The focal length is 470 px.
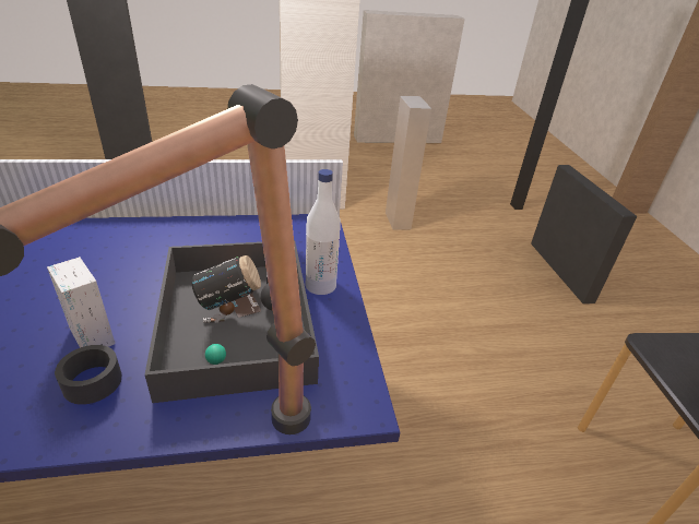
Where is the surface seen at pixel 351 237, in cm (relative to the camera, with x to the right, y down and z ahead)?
(0.9, -14.2, 269.2)

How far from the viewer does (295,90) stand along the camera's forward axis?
248.7cm

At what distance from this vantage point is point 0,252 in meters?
0.425

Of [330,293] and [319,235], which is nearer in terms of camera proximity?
[319,235]

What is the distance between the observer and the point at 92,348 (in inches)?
34.17

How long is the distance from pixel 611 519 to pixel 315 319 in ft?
3.877

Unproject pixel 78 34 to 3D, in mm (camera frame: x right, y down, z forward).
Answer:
(-1187, -996, 2037)

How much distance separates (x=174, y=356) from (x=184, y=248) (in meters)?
0.294

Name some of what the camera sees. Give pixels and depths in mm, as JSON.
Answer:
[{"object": "ball", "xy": [215, 354], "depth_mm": 893}, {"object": "box", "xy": [81, 302], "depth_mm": 854}, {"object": "jar", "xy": [225, 282], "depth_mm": 942}]

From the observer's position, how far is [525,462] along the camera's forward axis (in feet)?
5.201

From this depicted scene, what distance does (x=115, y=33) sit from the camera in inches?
80.96

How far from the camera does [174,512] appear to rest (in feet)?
4.498

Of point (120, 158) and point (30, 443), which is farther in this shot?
point (30, 443)

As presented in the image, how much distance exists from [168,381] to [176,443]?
0.105m

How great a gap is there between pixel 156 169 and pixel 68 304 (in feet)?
1.718

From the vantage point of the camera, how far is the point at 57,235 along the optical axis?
1.249 m

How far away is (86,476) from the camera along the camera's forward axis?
1441 millimetres

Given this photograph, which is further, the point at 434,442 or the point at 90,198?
the point at 434,442
